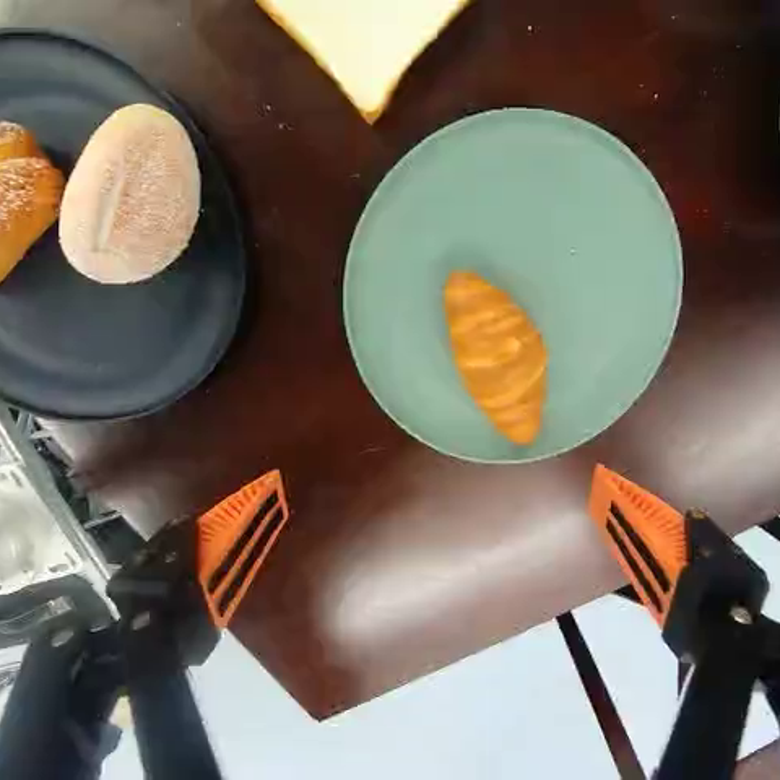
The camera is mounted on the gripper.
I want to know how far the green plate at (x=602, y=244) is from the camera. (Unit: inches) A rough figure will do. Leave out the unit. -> 11
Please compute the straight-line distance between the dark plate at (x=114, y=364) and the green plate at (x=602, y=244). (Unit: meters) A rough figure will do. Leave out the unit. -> 0.38
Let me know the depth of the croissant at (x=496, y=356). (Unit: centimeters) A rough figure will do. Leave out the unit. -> 28
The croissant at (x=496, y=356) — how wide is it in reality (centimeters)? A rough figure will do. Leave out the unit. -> 6
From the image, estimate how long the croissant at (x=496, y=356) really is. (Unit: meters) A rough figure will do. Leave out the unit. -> 0.14
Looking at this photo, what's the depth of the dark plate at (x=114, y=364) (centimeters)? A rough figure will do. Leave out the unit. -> 30
